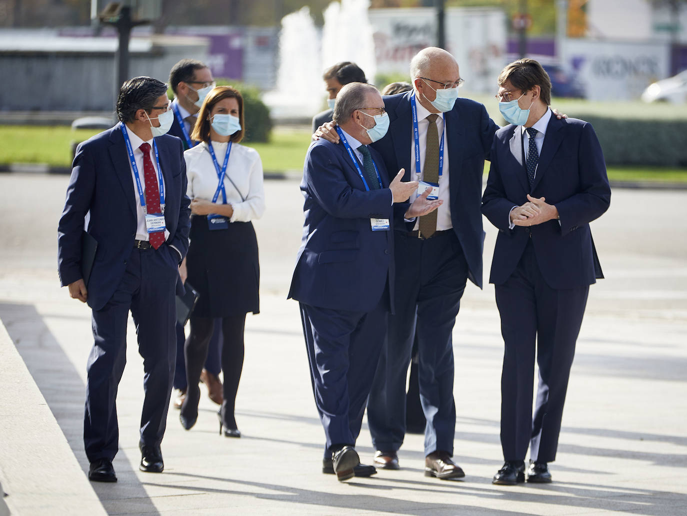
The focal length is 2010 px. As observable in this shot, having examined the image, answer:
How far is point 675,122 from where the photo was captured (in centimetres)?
5084

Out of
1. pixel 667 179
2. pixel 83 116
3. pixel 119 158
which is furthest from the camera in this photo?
pixel 83 116

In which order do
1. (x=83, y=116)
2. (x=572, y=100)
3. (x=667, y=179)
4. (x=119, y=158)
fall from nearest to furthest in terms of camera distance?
1. (x=119, y=158)
2. (x=667, y=179)
3. (x=83, y=116)
4. (x=572, y=100)

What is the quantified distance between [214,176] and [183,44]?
47514mm

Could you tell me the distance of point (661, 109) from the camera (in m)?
56.0

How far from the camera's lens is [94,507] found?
631cm

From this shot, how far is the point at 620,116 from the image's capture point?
167 feet

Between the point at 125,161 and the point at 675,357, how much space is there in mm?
8443

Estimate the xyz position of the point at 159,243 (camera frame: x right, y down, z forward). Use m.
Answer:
(-0.92, -0.07, 10.04)

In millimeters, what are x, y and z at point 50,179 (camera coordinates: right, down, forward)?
(-5645, -1514, 38687)

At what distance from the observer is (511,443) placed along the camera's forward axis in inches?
414

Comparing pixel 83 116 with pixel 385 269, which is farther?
pixel 83 116

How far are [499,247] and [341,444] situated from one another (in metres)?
1.38

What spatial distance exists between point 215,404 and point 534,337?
389cm

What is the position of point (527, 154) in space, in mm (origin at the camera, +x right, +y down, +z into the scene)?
(976, -546, 10625)

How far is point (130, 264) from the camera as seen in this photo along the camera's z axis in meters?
9.91

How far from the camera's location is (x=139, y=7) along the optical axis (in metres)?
17.3

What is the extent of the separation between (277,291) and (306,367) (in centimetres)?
657

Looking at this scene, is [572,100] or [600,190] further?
[572,100]

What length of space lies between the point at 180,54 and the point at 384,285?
4867 centimetres

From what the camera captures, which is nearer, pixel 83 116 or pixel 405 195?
pixel 405 195

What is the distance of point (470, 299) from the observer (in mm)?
22969

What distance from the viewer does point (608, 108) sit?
5491cm
